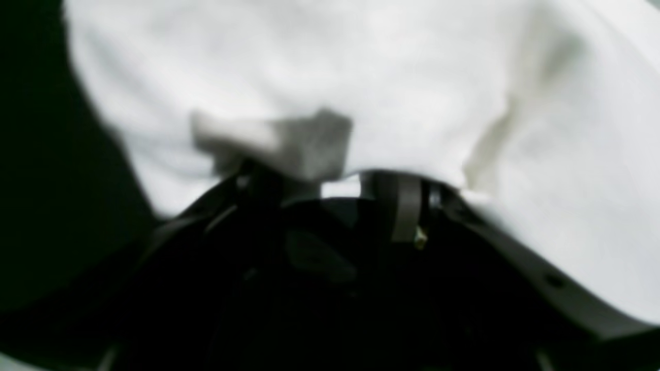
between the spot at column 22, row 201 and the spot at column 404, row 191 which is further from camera the spot at column 22, row 201
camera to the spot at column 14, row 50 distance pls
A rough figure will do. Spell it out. four inches
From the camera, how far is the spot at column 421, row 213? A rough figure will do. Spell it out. three inches
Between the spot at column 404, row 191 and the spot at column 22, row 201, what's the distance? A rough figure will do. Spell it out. six inches
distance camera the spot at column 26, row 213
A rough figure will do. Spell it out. four inches
